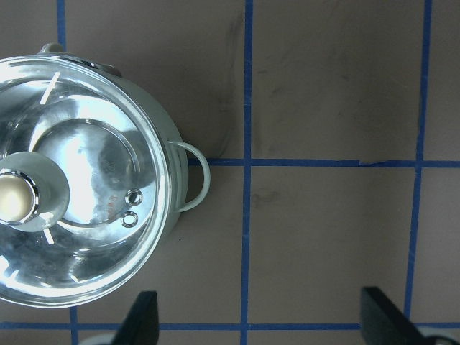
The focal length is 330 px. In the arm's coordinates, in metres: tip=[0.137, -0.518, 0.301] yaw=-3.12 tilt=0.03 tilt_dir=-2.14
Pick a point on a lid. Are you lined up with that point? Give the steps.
Lid: at (65, 114)
Where the gripper would land: (237, 199)
Error right in the picture ≈ -0.201 m
Error up in the picture ≈ 0.115 m
Picture right, in the arm's axes = (cos(yaw), sin(yaw)) = (cos(-3.12), sin(-3.12)) = (-1.000, -0.022)
Picture up, in the arm's axes = (-sin(yaw), cos(yaw)) = (0.022, -1.000)
Move = error right × picture right + error up × picture up = -0.201 × (-1.000, -0.022) + 0.115 × (0.022, -1.000) = (0.204, -0.111) m
Goal = tip + move = (0.137, -0.518) + (0.204, -0.111) = (0.341, -0.629) m
Length of the move = √(0.204² + (-0.111)²) = 0.232 m
Lined up (within 0.02 m)? 0.232 ≥ 0.02, so no
